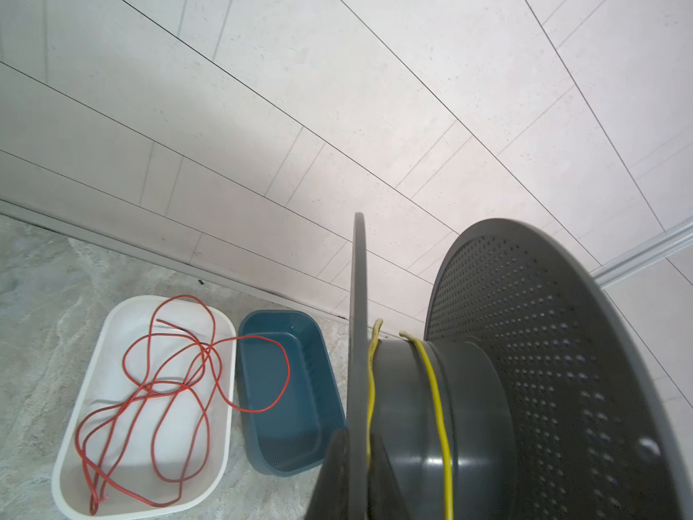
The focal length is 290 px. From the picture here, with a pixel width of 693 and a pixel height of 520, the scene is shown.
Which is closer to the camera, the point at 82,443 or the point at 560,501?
the point at 560,501

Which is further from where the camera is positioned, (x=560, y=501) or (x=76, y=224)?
(x=76, y=224)

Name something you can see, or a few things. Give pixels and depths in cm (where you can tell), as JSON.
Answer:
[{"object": "white bin", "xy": [222, 409], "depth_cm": 39.8}, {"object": "tangled red wire", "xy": [164, 387]}, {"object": "dark grey spool", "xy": [456, 405]}, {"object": "blue bin", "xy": [291, 432], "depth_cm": 48.3}]

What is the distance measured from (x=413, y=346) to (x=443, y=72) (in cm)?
36.7

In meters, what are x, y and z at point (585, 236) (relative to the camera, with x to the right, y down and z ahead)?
(0.504, -0.044, 0.609)

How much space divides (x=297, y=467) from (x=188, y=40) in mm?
562

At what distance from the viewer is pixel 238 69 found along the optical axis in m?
0.36

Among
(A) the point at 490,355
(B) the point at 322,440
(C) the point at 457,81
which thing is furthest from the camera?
(B) the point at 322,440

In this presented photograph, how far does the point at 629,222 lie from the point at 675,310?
19.3 cm

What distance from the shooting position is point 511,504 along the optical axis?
10.4 centimetres

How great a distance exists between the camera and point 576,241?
61.6cm

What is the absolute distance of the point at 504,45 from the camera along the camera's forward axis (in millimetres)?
364

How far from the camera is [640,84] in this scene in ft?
1.32

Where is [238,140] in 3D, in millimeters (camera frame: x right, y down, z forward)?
(-153, -157, 422)

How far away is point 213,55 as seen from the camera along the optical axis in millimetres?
353

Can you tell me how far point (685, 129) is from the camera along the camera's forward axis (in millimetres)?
454

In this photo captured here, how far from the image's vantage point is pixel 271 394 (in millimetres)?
500

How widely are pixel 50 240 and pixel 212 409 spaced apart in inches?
13.35
